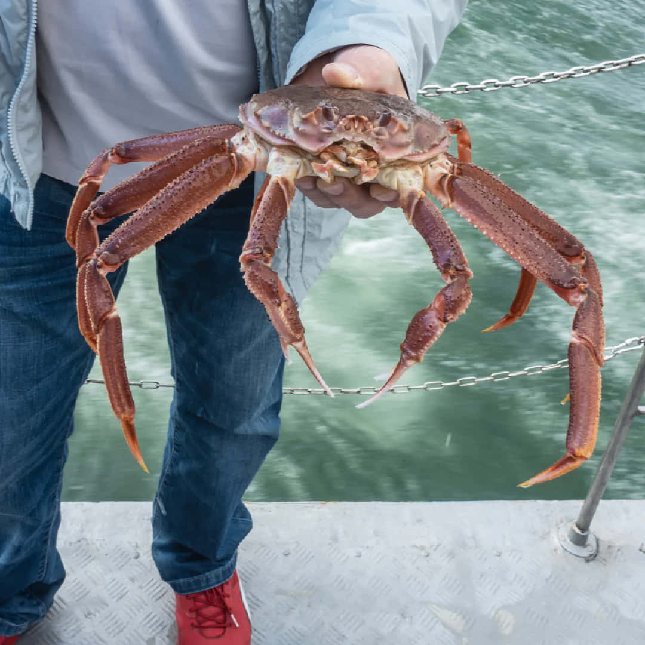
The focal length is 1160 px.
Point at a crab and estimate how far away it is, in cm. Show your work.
Position in the image: (332, 155)
Endpoints: (81, 183), (596, 272)
Size in the image = √((596 − 81)² + (272 − 183)²) = 523 px
Actual size ≈ 35.3 cm
Depth = focal length × actual size ÷ size in the image = 1160 × 35.3 ÷ 523 = 78.3 cm
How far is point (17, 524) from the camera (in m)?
0.981
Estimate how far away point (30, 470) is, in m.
0.961
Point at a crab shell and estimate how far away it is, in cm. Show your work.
Position in the image: (346, 122)
Endpoints: (240, 109), (449, 134)
Size in the image = √((449 − 240)² + (134 − 109)²) = 210 px
Actual size ≈ 13.9 cm
Depth = focal length × actual size ÷ size in the image = 1160 × 13.9 ÷ 210 = 76.8 cm
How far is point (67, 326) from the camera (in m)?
0.923
